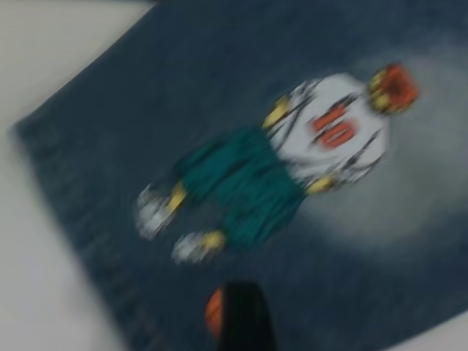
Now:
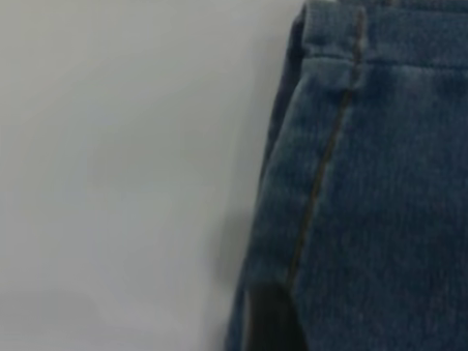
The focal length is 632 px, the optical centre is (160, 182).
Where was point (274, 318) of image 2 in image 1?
on the gripper
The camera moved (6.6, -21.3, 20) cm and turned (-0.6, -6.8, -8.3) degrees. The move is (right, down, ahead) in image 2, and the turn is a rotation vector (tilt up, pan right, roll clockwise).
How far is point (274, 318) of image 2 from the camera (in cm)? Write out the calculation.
Same point in image 1: it moves with the camera, so can't triangulate
Depth ≈ 10.8 cm
